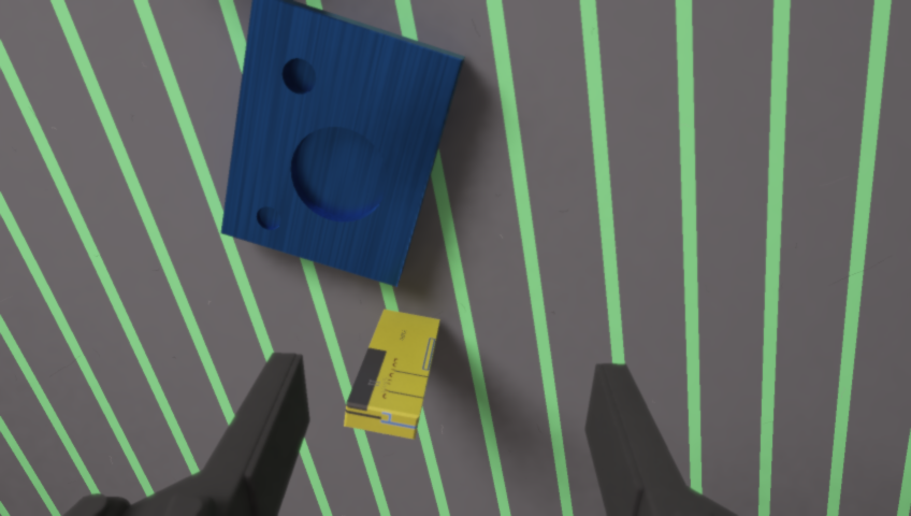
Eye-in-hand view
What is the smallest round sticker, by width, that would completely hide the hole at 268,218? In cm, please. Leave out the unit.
1.0
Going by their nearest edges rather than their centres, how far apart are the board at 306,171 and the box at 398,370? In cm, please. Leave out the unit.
1.9
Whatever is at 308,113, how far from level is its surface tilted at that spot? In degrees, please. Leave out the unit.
0
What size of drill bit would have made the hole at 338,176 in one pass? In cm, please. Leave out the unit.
3.7
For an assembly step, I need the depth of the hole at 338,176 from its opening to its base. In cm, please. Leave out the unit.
0.6
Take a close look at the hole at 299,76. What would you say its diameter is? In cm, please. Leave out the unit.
1.2
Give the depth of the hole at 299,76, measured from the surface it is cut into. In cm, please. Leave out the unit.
0.8
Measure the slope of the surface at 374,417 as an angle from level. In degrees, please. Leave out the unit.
0
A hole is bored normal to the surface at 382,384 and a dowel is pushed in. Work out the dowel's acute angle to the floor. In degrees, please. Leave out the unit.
0
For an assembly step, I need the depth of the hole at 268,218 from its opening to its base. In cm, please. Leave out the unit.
0.3
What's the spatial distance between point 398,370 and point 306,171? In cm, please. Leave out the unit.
8.5
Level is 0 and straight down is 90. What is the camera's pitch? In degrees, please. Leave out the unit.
66
